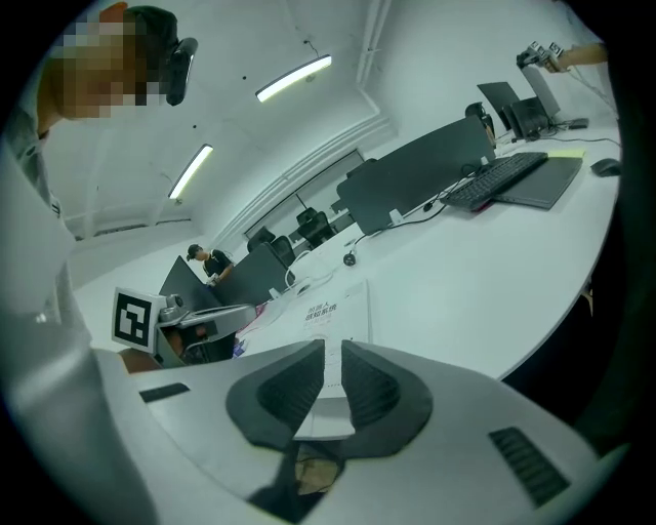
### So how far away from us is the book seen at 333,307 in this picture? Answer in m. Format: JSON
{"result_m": 0.350}

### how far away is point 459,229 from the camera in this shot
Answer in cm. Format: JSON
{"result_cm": 30.4}

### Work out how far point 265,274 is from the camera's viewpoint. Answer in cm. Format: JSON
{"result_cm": 69.9}

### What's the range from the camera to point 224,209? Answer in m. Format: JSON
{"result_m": 3.119}

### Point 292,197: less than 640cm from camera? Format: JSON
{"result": true}

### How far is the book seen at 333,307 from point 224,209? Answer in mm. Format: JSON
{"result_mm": 3944}

